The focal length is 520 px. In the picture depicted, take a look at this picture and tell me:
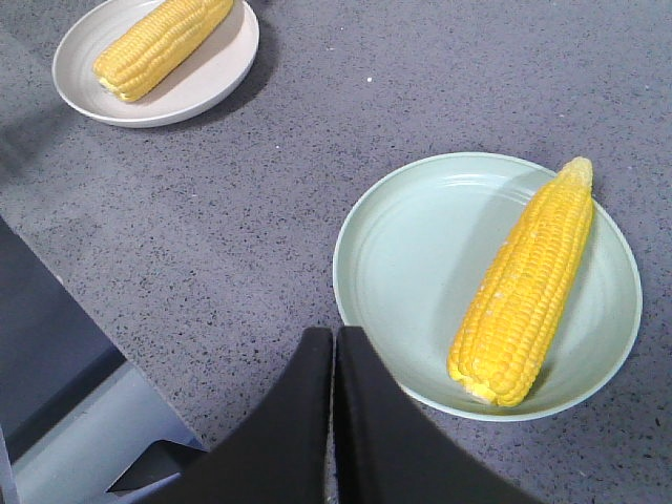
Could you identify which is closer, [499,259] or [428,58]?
[499,259]

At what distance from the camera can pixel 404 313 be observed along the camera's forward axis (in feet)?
1.13

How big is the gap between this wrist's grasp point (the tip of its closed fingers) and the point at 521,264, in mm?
222

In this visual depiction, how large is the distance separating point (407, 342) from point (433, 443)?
26.4 cm

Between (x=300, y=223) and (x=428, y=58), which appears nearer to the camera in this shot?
(x=300, y=223)

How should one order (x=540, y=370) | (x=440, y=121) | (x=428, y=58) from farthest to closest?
(x=428, y=58) > (x=440, y=121) > (x=540, y=370)

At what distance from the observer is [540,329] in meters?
0.29

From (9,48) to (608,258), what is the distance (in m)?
0.59

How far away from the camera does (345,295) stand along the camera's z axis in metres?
0.34

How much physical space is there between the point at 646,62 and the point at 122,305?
47.9 centimetres

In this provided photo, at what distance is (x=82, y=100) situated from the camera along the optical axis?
46.5 cm

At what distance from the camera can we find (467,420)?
31.2 cm

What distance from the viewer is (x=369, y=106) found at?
0.46m

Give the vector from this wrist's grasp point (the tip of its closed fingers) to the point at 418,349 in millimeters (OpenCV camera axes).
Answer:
(52, 42, 208)

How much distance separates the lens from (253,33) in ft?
1.61

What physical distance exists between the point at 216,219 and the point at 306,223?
7.1 centimetres

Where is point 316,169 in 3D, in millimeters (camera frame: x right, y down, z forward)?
(-15, -54, 426)

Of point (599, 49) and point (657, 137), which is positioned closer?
point (657, 137)

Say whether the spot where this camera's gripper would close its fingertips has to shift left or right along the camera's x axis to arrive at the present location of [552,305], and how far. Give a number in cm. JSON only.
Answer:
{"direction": "right", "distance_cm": 12.4}

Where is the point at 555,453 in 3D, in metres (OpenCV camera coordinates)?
(0.127, 0.125, 0.301)

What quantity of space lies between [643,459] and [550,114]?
268 millimetres

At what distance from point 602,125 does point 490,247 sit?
0.16m

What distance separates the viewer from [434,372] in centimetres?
31.7

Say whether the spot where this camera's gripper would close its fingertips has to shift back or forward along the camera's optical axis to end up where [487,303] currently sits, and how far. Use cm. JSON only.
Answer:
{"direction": "forward", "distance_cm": 18.4}

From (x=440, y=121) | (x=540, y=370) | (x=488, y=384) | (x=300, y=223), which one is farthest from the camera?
(x=440, y=121)

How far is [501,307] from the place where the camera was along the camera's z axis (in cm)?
30.0

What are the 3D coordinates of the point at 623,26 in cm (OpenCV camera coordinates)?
(26.8, -19.5, 48.6)
